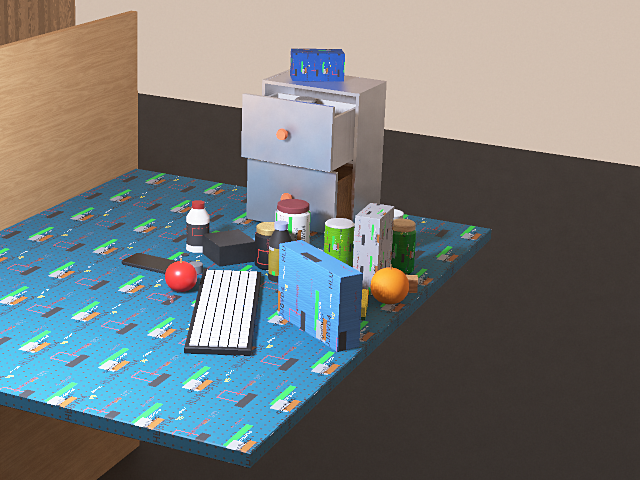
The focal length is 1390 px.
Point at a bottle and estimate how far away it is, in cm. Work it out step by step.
Pixel: (196, 226)
Edge pixels: (198, 200), (198, 252)
Size in the image = 252 − 200 = 52 px
Actual size ≈ 12.3 cm
Distance = focal length × actual size ÷ size in the image = 1390 × 12.3 ÷ 52 = 328.8 cm
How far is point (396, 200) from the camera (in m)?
6.593
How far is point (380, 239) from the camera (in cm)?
298.4
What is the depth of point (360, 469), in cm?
407.6
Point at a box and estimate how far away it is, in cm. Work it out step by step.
Pixel: (373, 241)
Edge pixels: (370, 294), (375, 204)
Size in the image = √((375 − 370)² + (294 − 204)²) = 90 px
Actual size ≈ 19.6 cm
Distance = focal length × actual size ÷ size in the image = 1390 × 19.6 ÷ 90 = 302.7 cm
